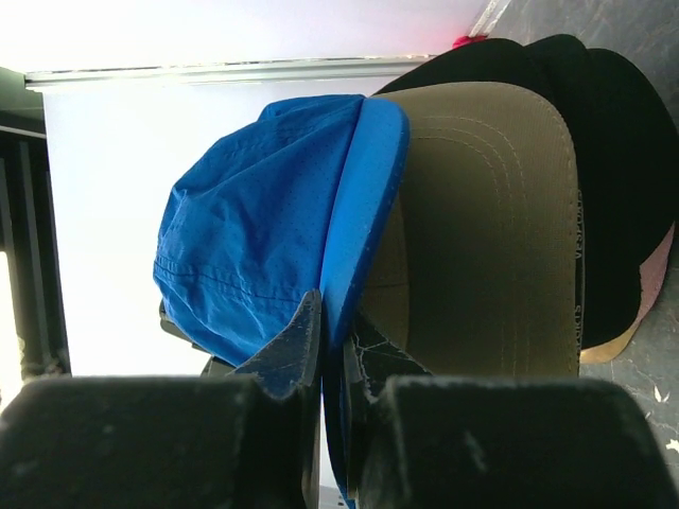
The distance from the camera to the spot at (343, 237) is 0.14 m.
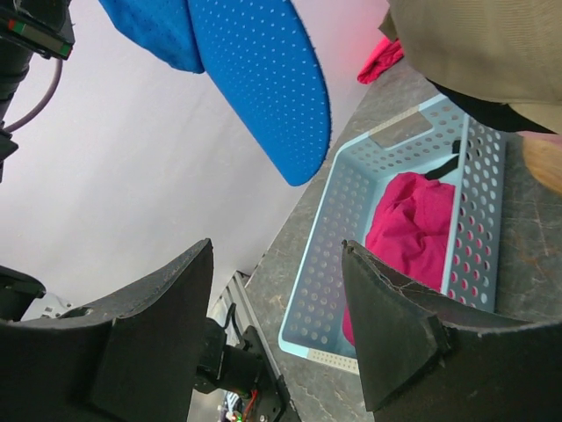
The distance from the camera to the spot at (200, 251) is 0.12 m.
